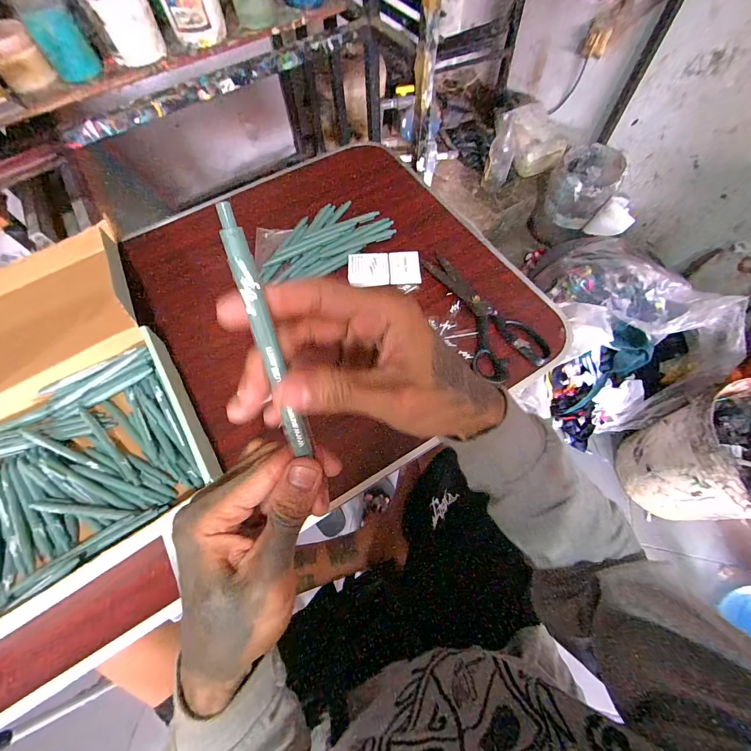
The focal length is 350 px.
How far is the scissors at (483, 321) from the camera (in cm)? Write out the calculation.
Edges: (422, 260), (547, 360)
True size across the line of sight ≈ 24.0 cm
Apparent size = √((547 - 422)² + (360 - 260)²) = 160 px
Distance = focal length × true size / apparent size = 350 × 24.0 / 160 = 52.5 cm
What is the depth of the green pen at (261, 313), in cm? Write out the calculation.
Edges: (221, 201), (305, 456)
True size across the line of sight ≈ 13.1 cm
Apparent size = √((305 - 221)² + (456 - 201)²) = 268 px
Distance = focal length × true size / apparent size = 350 × 13.1 / 268 = 17.1 cm
